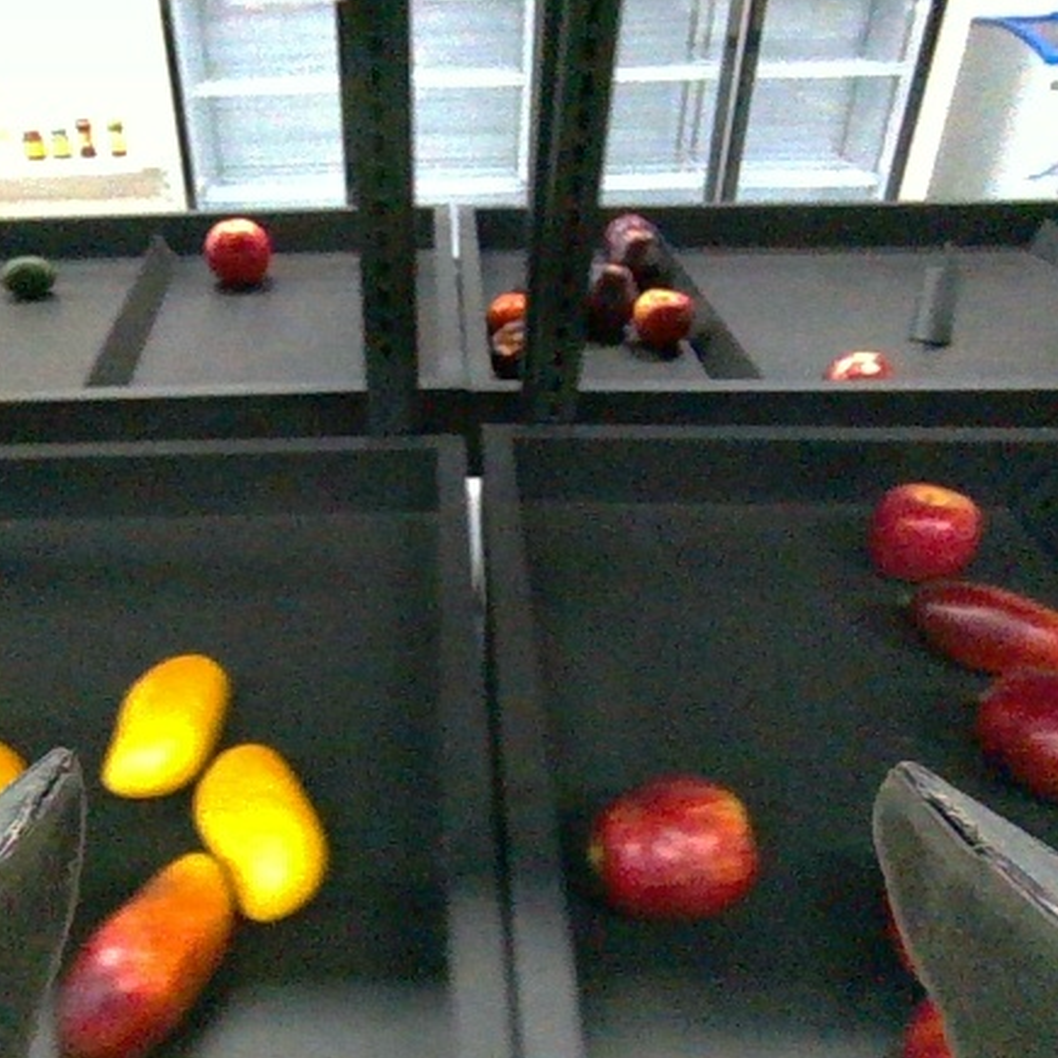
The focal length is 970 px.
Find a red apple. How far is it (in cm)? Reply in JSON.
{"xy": [672, 850], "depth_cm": 51.8}
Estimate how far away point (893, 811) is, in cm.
9.8
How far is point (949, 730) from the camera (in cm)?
66.9
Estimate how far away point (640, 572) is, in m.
0.84
